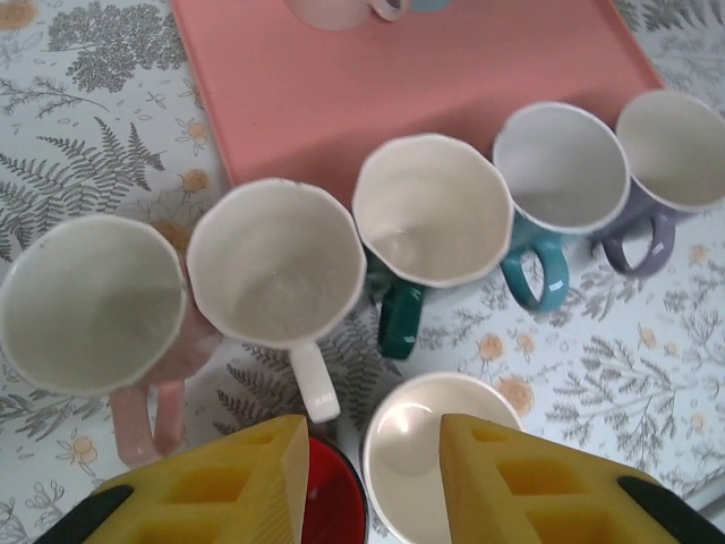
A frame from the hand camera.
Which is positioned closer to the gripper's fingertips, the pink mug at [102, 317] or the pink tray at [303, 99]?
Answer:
The pink mug
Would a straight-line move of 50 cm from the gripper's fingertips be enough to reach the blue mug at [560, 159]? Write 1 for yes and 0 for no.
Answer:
1
